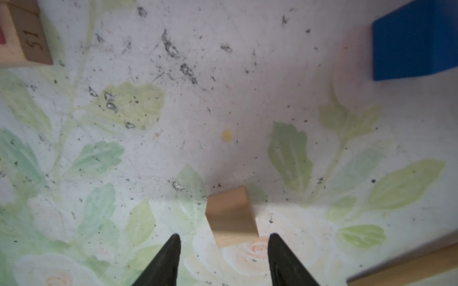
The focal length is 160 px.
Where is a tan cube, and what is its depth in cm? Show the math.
Position in the image: (229, 215)
Endpoints: (209, 223), (252, 211)
Size in pixels = sqrt((252 - 209)^2 + (223 - 211)^2) = 45 px
Actual size ≈ 2.9 cm
Depth = focal length * actual size / size in pixels = 160 * 2.9 / 45 = 10.3 cm
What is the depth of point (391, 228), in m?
0.125
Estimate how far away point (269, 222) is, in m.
0.127
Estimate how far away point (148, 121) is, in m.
0.108
